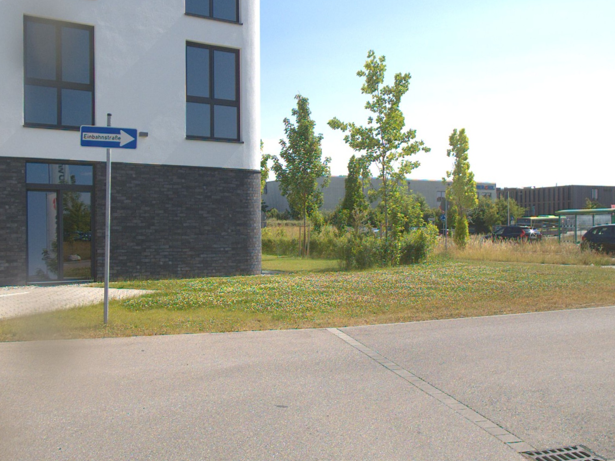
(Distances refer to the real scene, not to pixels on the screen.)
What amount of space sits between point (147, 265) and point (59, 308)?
18.9 ft

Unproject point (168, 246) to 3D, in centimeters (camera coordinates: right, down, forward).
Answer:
(-366, 42, 1719)

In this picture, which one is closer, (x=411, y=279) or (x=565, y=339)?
(x=565, y=339)

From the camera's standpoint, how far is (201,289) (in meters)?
14.0

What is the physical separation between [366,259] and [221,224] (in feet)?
14.9

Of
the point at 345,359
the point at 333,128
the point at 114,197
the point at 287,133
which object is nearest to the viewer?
the point at 345,359

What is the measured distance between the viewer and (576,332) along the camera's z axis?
8847 mm

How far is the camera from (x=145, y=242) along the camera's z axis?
16.9 m

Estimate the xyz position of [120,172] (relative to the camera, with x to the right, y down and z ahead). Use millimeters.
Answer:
(-4746, -1412, 16536)

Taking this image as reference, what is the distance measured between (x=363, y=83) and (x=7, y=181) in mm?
12174

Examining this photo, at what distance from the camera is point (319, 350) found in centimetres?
802

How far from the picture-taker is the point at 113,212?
53.8 feet

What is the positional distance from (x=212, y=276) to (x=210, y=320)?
7890mm

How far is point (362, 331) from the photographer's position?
9.20 m

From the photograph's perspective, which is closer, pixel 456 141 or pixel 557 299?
pixel 557 299

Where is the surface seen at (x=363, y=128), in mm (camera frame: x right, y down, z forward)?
(1873, -3260, 21997)

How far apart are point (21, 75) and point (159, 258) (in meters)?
5.38

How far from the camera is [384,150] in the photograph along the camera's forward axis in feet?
72.0

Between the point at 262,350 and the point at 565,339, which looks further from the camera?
the point at 565,339

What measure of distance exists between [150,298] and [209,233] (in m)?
5.41

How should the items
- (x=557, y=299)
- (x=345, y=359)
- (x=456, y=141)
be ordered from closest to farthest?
(x=345, y=359) < (x=557, y=299) < (x=456, y=141)

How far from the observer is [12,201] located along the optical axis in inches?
594

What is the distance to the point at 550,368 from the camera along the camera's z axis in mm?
6982
